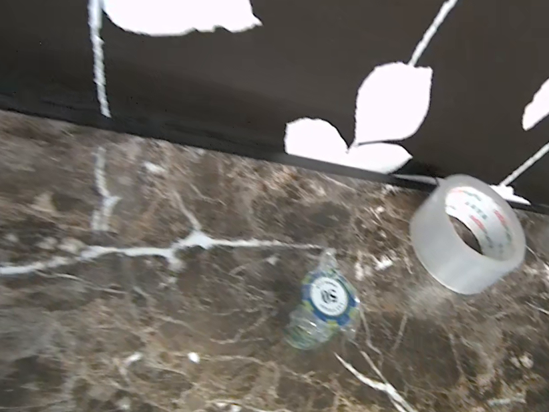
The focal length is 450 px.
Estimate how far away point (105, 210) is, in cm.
32.2
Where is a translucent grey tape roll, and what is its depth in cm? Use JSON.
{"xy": [461, 199], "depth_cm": 45.0}
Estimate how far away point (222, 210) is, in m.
0.361
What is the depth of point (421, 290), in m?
0.406
